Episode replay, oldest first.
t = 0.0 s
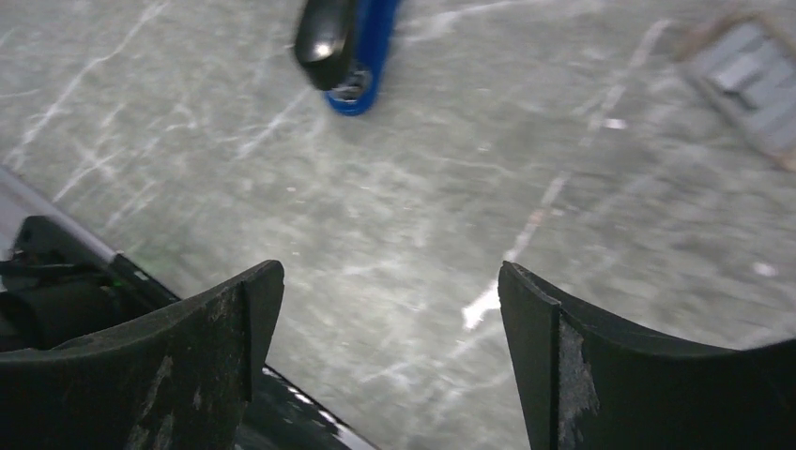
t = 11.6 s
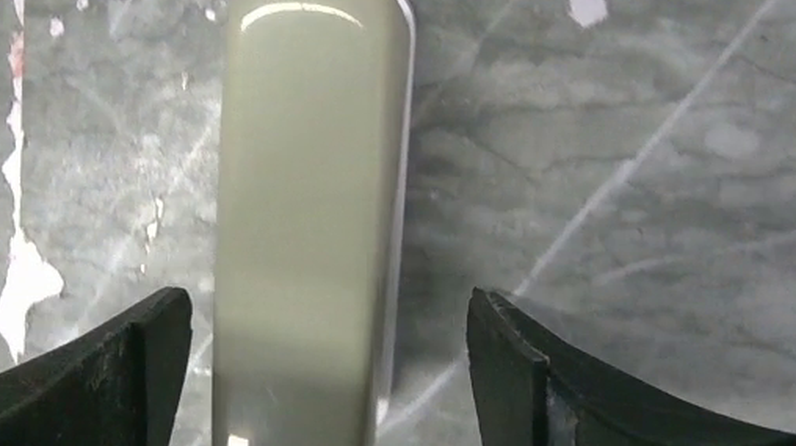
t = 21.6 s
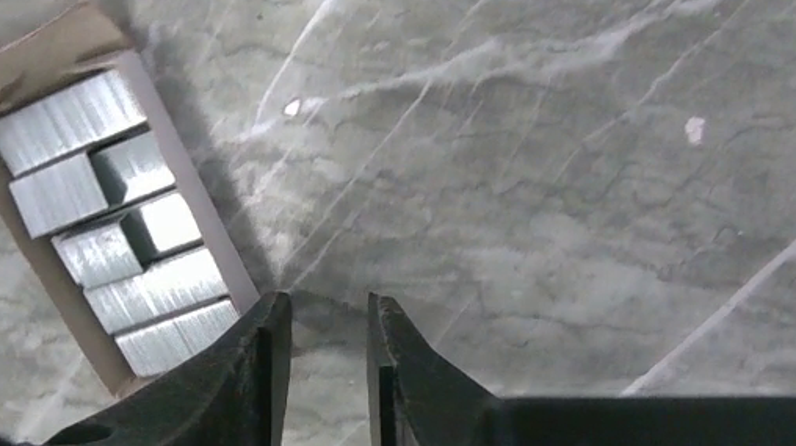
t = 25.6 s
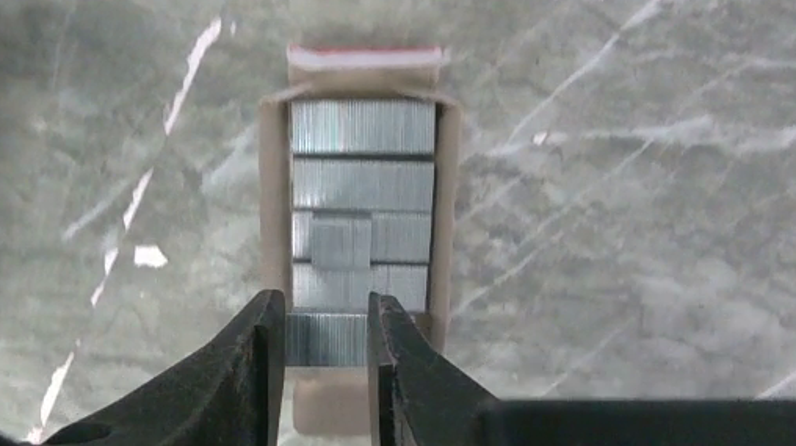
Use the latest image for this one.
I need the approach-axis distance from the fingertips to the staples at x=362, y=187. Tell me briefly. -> 3.3 cm in the pointing direction.
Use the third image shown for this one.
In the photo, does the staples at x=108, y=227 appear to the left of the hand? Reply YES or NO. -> YES
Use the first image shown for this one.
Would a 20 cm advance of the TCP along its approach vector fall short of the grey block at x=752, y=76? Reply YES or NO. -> NO
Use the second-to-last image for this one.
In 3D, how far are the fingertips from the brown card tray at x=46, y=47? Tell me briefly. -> 8.0 cm in a straight line.
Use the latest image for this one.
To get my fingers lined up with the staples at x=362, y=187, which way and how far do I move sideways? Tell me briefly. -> Estimate: 0.8 cm right.
